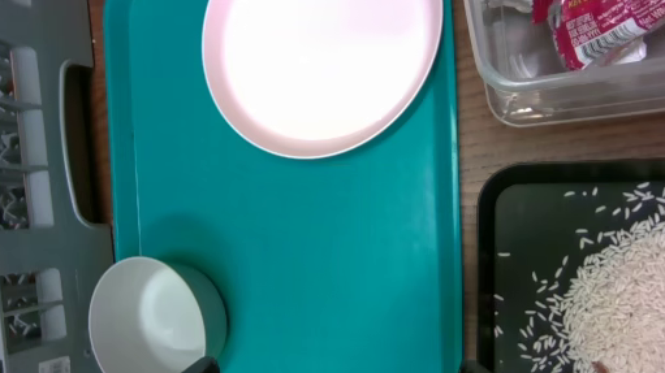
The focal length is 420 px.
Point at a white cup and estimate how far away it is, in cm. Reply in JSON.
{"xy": [155, 315], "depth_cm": 38.2}
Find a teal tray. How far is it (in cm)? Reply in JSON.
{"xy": [320, 239], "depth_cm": 32.8}
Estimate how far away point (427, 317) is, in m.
0.302
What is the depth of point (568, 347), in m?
0.271
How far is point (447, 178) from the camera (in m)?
0.292
